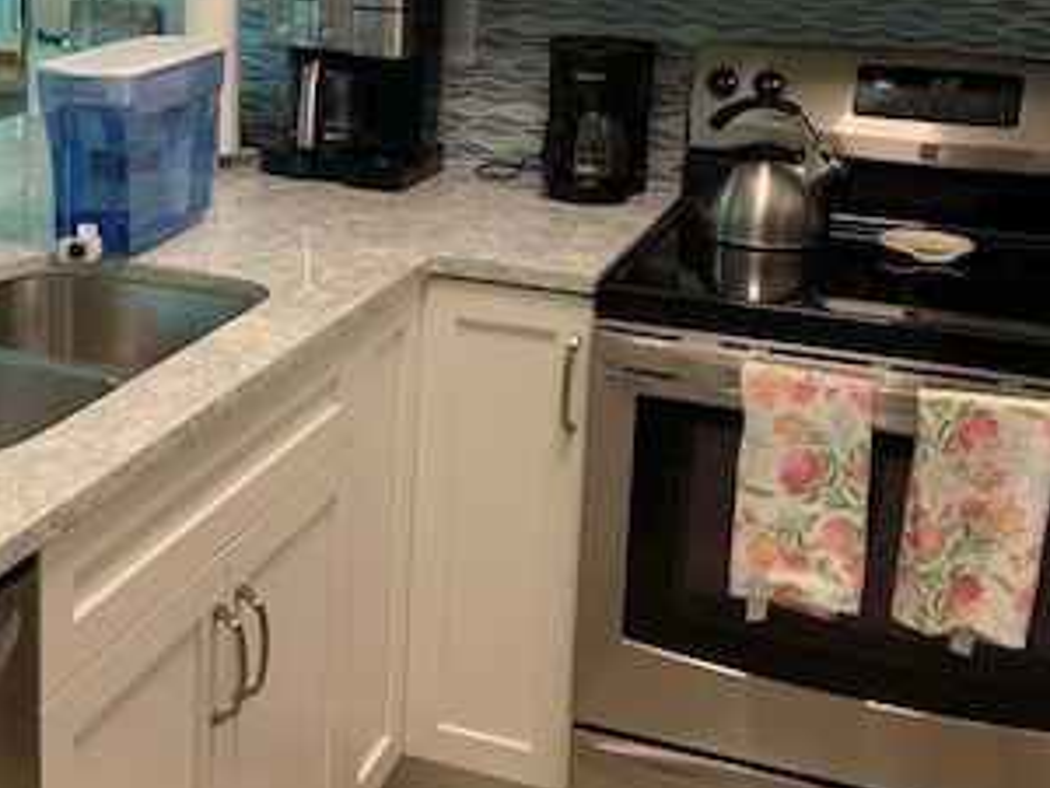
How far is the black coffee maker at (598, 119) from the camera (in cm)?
263.1
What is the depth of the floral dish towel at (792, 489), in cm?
210.2
